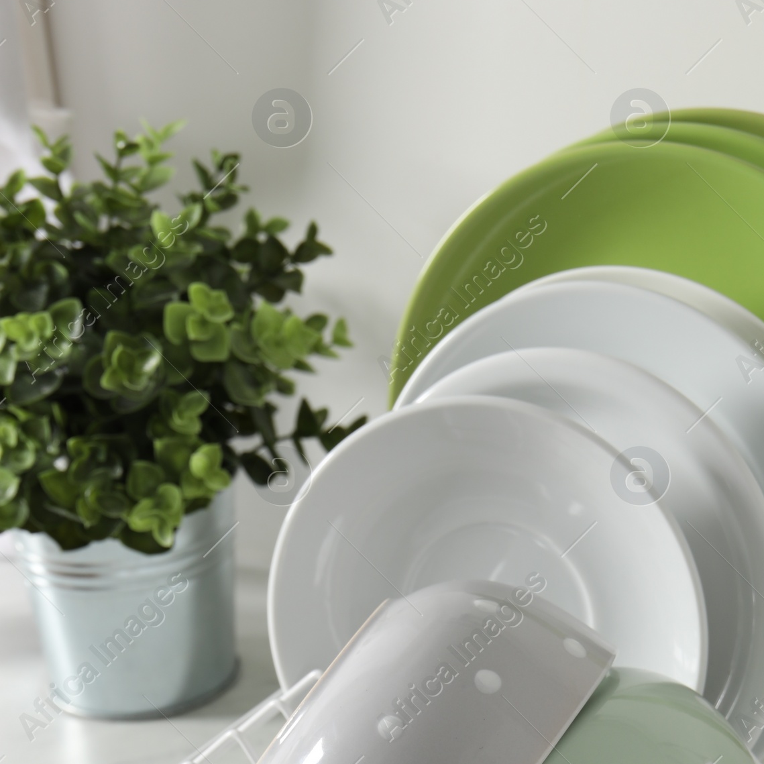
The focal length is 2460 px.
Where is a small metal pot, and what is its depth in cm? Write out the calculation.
Location: (136, 619)
Opposite edges: (44, 651), (233, 583)
Apparent span = sqrt((233 - 44)^2 + (651 - 583)^2) = 201 px
Actual span ≈ 10.1 cm
Depth = focal length * actual span / apparent span = 2460 * 10.1 / 201 = 123.6 cm
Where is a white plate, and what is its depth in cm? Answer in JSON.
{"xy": [739, 411], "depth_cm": 100.4}
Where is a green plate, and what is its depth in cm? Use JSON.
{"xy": [763, 281], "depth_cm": 102.6}
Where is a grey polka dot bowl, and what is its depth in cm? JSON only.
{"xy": [413, 757], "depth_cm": 83.7}
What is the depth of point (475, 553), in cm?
102.1
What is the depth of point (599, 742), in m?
0.846
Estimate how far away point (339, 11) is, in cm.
128.3
